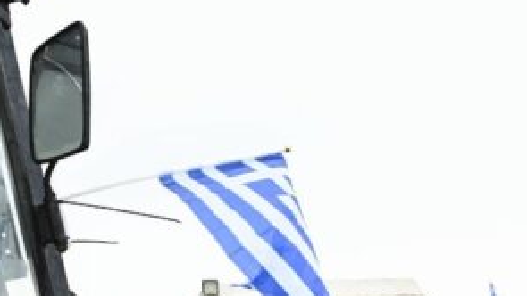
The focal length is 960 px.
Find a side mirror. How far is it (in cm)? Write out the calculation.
Pixel: (61, 95)
Edges: (54, 161), (66, 27)
Apparent span = sqrt((66 - 54)^2 + (161 - 27)^2) = 135 px
True span ≈ 31.9 cm
Distance from the camera = focal length * true span / apparent span = 960 * 31.9 / 135 = 226.8 cm
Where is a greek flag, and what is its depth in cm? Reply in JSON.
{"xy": [258, 229], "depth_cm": 402.3}
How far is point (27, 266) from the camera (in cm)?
230.4
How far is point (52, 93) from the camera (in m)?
2.283
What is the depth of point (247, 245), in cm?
401.2
